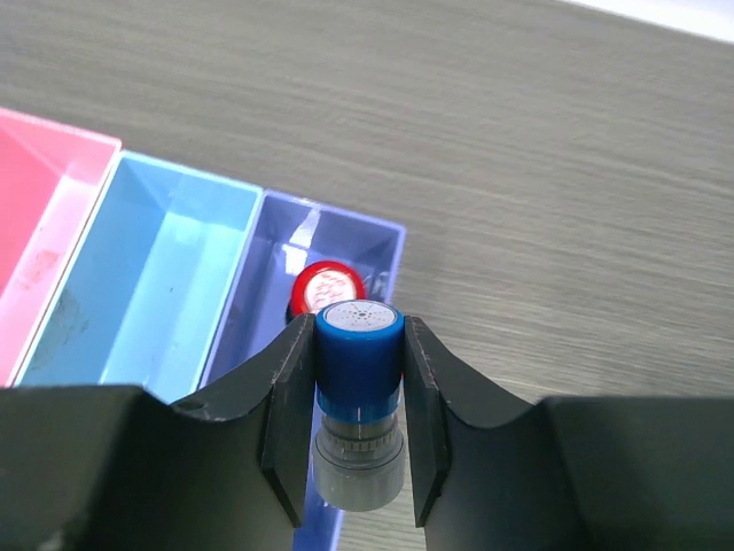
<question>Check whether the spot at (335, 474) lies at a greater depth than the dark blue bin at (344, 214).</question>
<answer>nope</answer>
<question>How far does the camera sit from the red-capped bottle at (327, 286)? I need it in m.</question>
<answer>0.208 m</answer>
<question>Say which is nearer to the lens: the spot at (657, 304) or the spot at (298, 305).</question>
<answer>the spot at (298, 305)</answer>
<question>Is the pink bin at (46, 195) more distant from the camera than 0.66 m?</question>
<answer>nope</answer>
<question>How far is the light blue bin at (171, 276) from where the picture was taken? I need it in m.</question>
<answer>0.276 m</answer>
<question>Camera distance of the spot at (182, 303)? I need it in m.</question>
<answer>0.273 m</answer>
